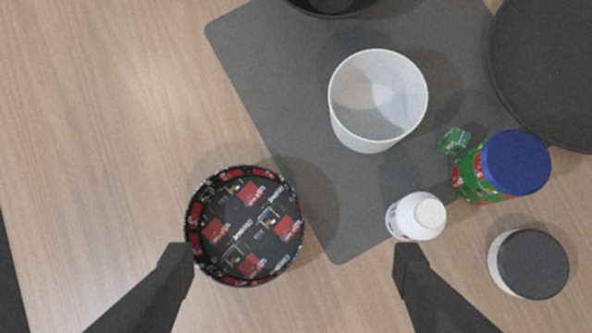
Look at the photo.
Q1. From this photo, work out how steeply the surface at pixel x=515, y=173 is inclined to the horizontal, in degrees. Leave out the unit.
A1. 0

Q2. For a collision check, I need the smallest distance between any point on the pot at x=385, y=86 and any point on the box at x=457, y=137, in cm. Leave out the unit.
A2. 4.5

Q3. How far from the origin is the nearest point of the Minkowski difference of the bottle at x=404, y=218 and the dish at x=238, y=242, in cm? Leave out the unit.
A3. 10.5

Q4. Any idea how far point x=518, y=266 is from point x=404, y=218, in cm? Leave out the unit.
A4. 16.3

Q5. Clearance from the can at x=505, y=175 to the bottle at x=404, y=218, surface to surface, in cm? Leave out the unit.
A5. 4.7

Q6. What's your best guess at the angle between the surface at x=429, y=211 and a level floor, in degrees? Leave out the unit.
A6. 0

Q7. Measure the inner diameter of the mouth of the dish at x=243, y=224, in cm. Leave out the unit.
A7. 14.3

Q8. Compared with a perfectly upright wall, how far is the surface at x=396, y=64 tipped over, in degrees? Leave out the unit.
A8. 4

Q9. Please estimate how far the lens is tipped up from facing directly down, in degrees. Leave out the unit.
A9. 12

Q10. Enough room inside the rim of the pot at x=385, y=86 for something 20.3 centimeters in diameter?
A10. no

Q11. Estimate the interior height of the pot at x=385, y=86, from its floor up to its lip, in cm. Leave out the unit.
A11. 8.0

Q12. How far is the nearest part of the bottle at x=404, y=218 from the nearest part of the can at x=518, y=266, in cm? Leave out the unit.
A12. 8.2

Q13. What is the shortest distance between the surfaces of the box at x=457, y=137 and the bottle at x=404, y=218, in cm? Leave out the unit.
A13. 7.8

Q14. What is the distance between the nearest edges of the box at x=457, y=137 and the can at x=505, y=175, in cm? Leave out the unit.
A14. 0.5

